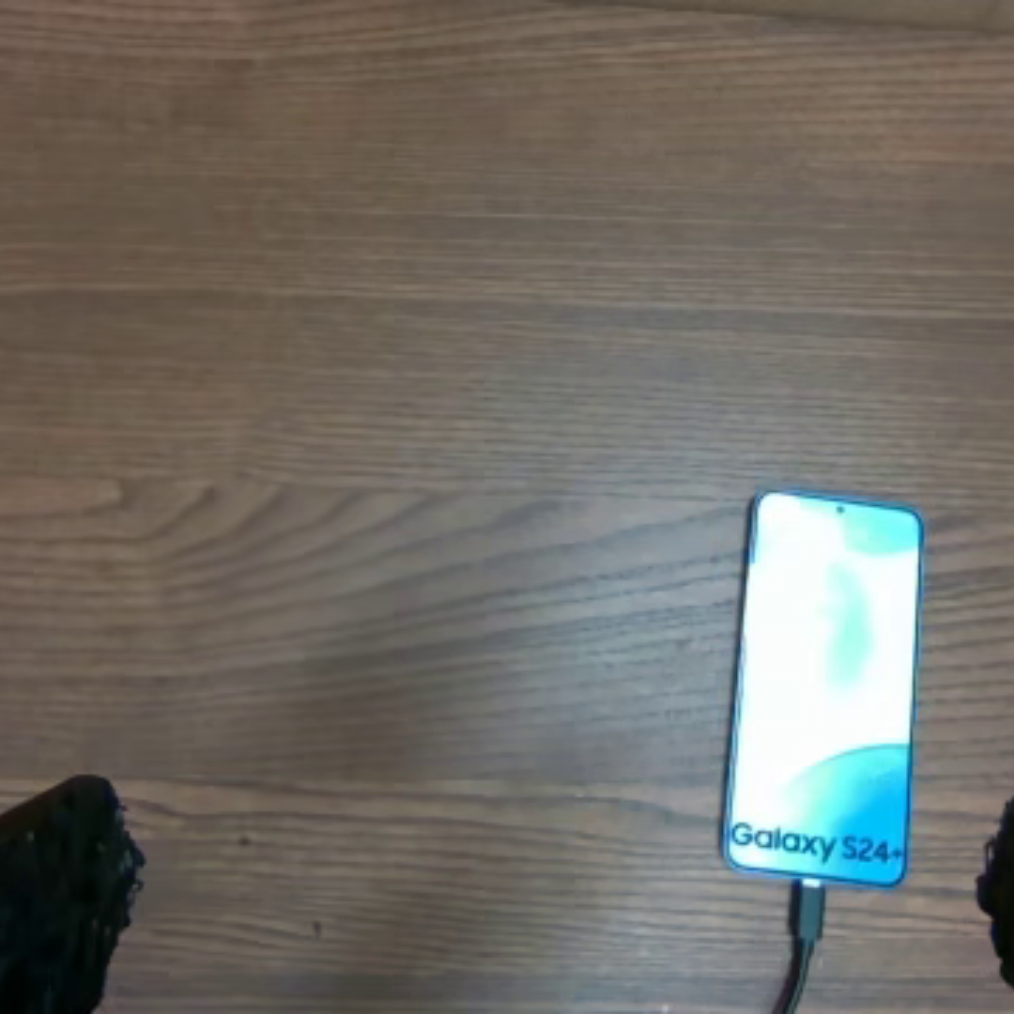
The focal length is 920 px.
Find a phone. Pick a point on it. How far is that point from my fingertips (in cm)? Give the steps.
Where the fingertips would meet: at (567, 832), depth ≈ 9.5 cm
Phone: at (835, 576), depth ≈ 39.3 cm
Forward = object depth − fingertip depth = 39.3 − 9.5 = 29.8 cm
Right of the fingertips ≈ 11.2 cm
Down from the fingertips ≈ -0.5 cm
Straight-line distance = √(forward² + right² + down²) = √(29.8² + 11.2² + (-0.5)²) = 31.8 cm
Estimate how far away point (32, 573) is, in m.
0.380
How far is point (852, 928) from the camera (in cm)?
37.1
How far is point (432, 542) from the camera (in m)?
0.394
